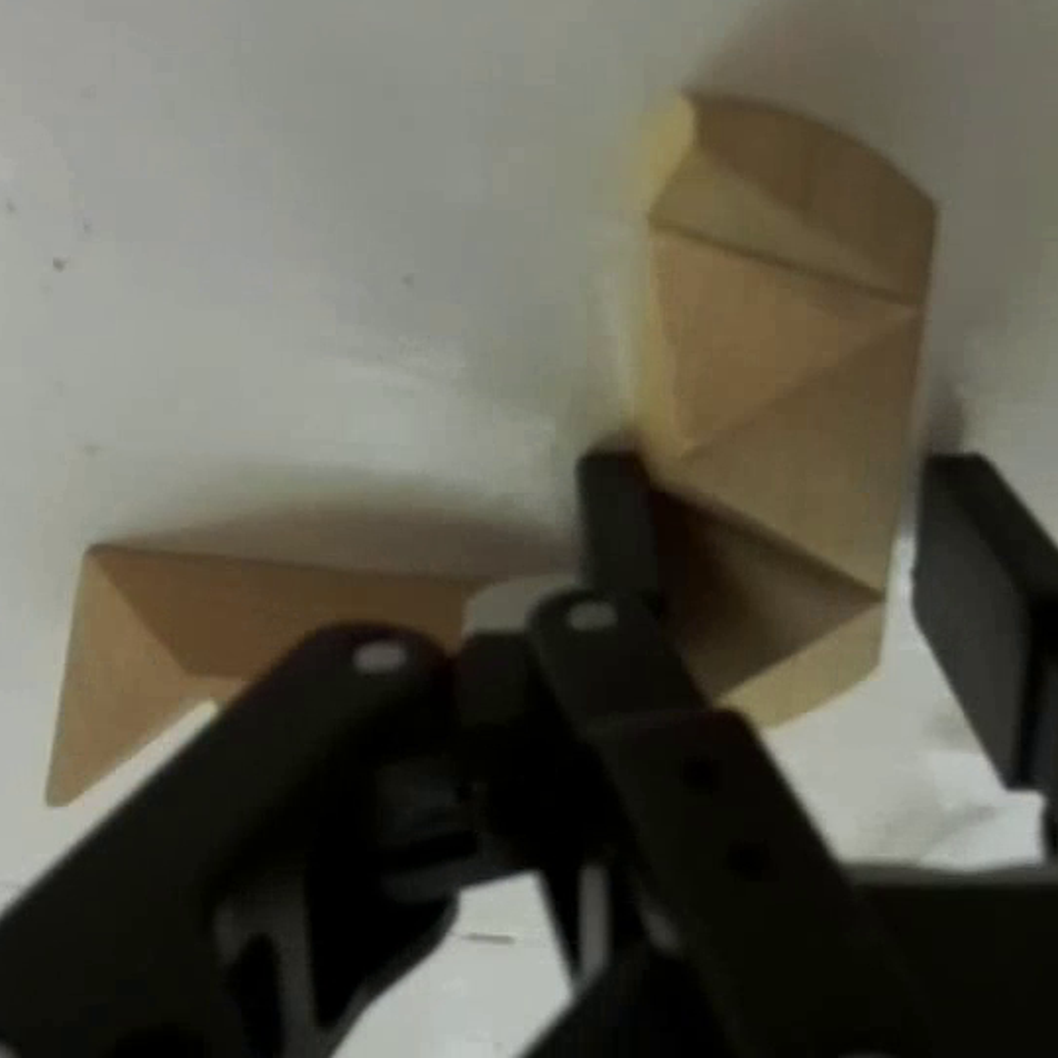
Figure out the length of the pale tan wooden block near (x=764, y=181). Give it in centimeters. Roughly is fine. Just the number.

3

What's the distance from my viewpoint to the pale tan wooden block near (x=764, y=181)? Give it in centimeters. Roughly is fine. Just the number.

14

